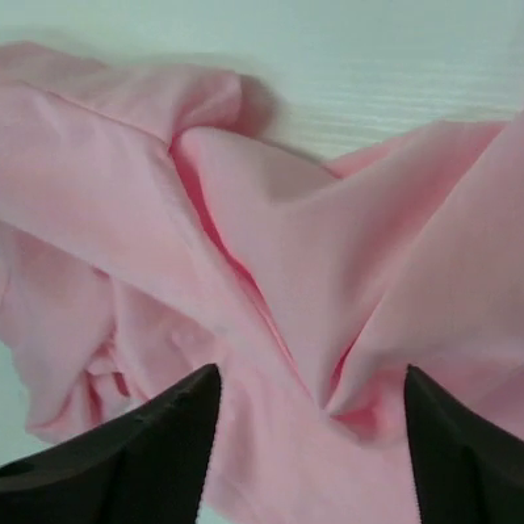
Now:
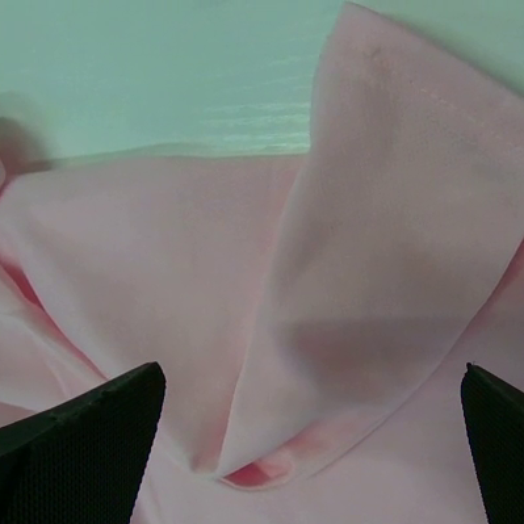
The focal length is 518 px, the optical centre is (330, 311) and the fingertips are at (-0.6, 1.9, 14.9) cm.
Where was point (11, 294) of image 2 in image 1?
[182, 188]
